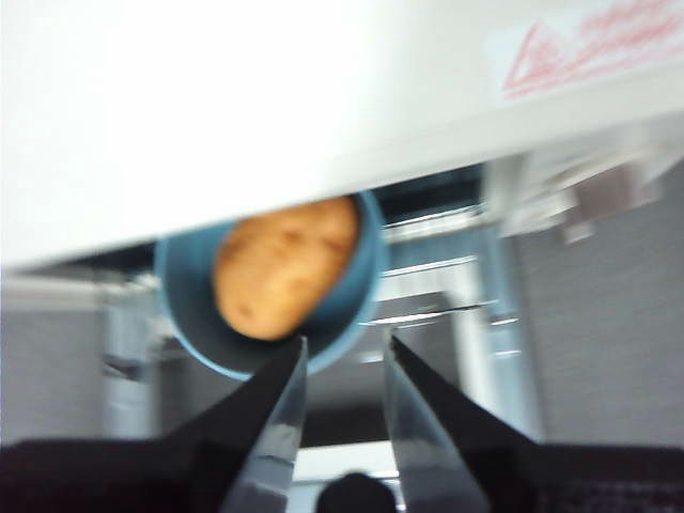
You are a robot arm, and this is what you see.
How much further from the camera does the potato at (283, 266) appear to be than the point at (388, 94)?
8 cm
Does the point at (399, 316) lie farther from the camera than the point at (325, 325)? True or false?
True
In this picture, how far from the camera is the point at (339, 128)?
16 cm
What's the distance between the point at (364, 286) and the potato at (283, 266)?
5 cm
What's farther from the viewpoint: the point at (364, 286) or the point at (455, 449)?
The point at (364, 286)
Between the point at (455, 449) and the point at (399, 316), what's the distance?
28 cm
